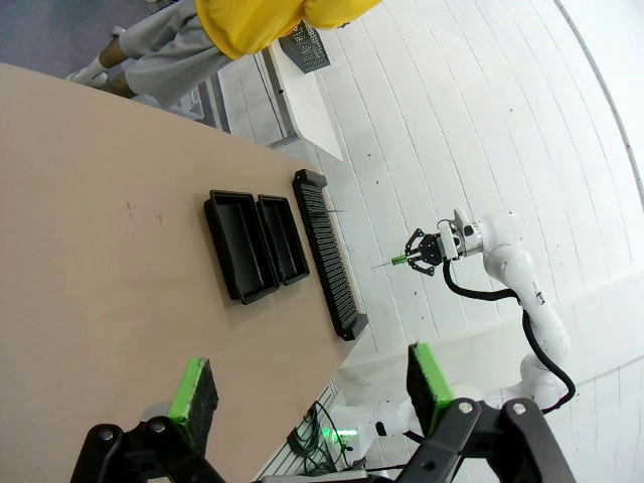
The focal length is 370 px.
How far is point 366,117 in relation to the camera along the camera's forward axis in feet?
6.883

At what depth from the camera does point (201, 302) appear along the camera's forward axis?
500mm

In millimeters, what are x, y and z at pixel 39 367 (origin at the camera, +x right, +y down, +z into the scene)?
(-253, 110, 246)

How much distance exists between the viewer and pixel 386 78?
2044 millimetres

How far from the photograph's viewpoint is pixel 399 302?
2.093m

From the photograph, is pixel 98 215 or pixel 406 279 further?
pixel 406 279

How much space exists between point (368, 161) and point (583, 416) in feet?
6.817

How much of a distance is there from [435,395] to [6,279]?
13.59 inches

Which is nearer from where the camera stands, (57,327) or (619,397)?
(57,327)

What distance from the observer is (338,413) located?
1068mm

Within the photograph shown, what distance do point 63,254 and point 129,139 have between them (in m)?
0.205

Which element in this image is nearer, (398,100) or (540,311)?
(540,311)

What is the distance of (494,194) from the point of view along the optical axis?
1881 mm

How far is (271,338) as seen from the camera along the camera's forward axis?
647mm

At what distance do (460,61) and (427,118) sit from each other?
1.411 ft

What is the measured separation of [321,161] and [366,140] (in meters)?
0.309

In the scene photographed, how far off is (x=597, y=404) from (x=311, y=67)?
2.470 m

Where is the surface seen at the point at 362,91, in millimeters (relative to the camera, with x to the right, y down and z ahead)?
(260, -956, 2096)

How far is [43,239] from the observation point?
0.947 feet

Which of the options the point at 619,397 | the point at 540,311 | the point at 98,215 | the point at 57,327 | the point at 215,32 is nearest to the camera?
the point at 57,327

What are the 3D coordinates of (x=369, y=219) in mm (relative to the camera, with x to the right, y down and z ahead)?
(290, -155, 2123)

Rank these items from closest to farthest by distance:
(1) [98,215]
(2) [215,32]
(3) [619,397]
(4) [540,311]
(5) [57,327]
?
(5) [57,327]
(1) [98,215]
(4) [540,311]
(2) [215,32]
(3) [619,397]

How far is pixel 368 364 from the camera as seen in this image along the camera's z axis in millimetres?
2173
